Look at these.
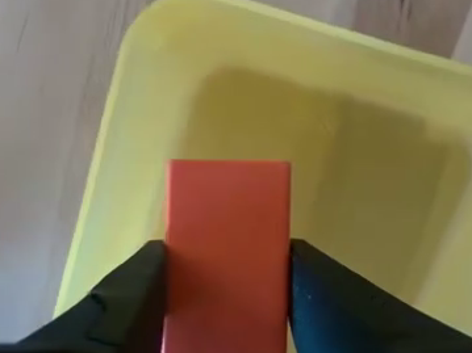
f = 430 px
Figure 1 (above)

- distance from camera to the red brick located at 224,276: 9.9 centimetres.
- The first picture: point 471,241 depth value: 17.1 centimetres.
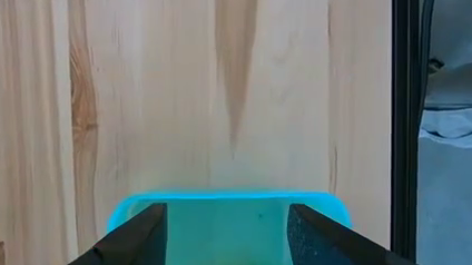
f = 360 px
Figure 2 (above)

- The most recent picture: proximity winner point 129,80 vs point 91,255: Point 91,255.
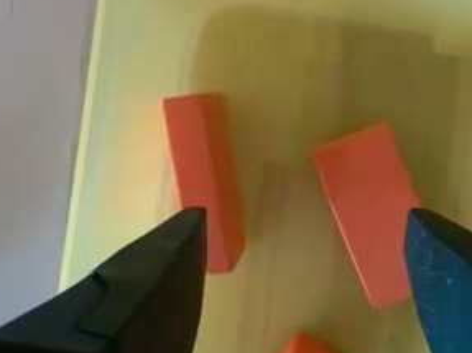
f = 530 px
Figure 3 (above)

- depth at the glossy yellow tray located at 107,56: 14.1 centimetres.
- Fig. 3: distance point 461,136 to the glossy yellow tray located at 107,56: 12.7 centimetres.
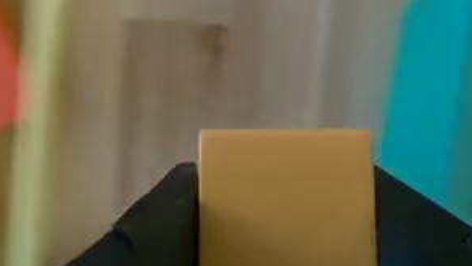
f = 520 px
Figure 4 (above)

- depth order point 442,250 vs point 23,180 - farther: Point 23,180.
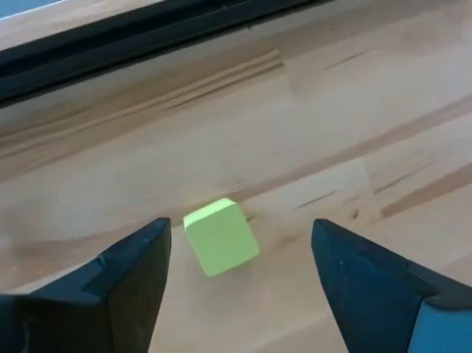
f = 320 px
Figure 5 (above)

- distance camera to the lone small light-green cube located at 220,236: 15.9 centimetres.
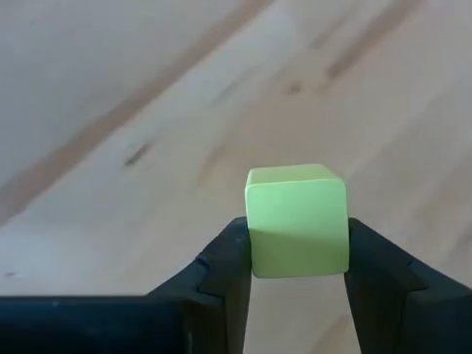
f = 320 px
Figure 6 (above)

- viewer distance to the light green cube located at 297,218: 8.8 centimetres.
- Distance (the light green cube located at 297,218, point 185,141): 6.3 centimetres.
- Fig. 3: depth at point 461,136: 19.0 centimetres.
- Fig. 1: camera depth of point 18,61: 16.9 centimetres.
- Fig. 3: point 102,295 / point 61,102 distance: 15.9 centimetres.
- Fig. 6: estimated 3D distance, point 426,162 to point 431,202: 2.5 centimetres.
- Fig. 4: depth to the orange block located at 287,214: 8.9 centimetres.
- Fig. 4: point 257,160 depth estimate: 9.1 centimetres.
